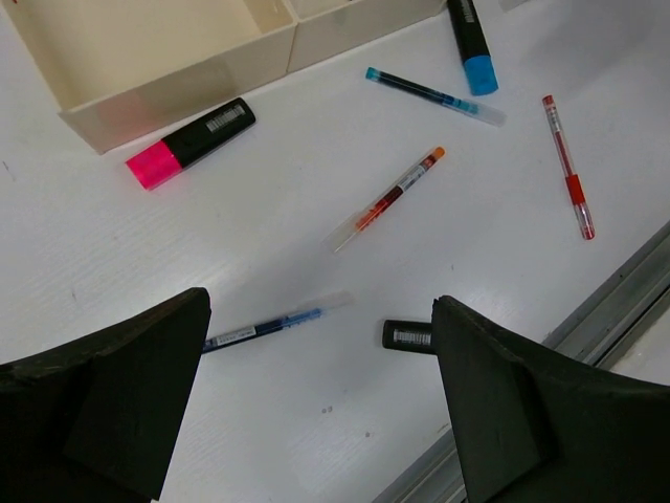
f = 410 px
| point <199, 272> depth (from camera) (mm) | 321 |
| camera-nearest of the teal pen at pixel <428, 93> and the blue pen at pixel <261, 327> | blue pen |
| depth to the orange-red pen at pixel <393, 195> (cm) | 35.8 |
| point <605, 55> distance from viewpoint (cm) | 44.1 |
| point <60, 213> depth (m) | 0.303 |
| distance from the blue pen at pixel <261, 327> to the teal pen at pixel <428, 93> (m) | 0.257 |
